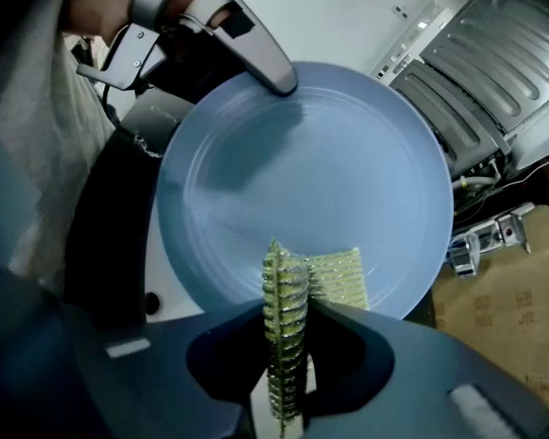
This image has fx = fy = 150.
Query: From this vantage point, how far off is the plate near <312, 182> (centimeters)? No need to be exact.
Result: 14 cm
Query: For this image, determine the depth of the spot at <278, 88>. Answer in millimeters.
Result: 123 mm
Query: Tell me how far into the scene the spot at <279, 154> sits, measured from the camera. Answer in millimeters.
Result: 141 mm
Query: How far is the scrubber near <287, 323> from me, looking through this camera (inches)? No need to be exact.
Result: 2 in
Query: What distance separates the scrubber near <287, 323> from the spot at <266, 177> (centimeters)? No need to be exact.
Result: 12 cm
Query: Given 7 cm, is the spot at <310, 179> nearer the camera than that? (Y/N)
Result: N
